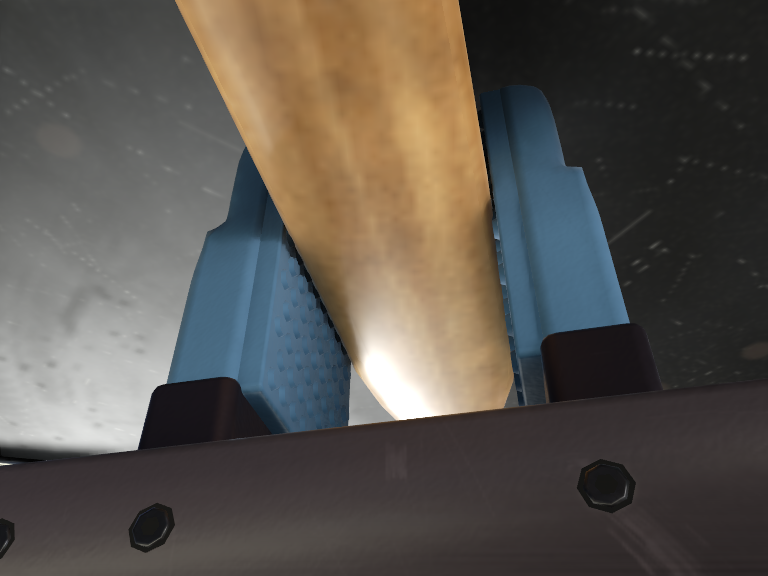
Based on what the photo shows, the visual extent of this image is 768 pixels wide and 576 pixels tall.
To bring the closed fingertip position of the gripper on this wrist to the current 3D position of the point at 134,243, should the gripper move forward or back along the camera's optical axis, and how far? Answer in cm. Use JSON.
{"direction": "forward", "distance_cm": 4.0}

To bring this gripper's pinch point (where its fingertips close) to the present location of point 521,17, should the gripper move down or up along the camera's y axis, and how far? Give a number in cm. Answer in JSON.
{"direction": "up", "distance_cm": 3.1}

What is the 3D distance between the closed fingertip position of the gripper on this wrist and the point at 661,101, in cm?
5.5

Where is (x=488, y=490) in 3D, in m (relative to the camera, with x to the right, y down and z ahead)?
(0.009, 0.018, 0.063)

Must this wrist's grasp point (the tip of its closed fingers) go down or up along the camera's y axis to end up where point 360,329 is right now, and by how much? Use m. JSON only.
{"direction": "down", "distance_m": 0.025}

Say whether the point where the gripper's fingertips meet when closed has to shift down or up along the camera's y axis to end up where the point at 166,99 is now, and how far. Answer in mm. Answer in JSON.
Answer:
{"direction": "up", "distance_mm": 20}

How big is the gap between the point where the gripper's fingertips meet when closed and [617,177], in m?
0.053

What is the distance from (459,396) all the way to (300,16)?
0.260 feet

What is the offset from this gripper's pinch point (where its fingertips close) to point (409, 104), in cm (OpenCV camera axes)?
(-0.2, -0.4, -4.8)

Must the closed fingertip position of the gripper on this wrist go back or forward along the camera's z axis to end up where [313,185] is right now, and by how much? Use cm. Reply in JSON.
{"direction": "back", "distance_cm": 3.8}

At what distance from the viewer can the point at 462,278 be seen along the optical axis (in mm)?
106

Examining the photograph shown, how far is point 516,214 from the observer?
0.307 feet

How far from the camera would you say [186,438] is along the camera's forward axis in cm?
8.1

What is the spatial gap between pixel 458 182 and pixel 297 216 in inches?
0.90

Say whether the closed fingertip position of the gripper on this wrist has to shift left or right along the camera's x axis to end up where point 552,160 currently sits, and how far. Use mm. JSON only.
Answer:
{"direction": "right", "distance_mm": 19}

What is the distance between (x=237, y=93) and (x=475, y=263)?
4.3 cm

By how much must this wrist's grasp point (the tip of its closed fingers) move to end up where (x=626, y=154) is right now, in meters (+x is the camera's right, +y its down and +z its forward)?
(0.047, -0.011, 0.019)

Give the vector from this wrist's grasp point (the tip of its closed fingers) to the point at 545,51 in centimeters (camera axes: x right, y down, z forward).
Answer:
(2.6, -2.6, 0.0)

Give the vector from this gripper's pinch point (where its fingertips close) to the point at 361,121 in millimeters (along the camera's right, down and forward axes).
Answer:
(-7, -2, -46)

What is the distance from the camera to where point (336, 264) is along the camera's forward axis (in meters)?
0.104
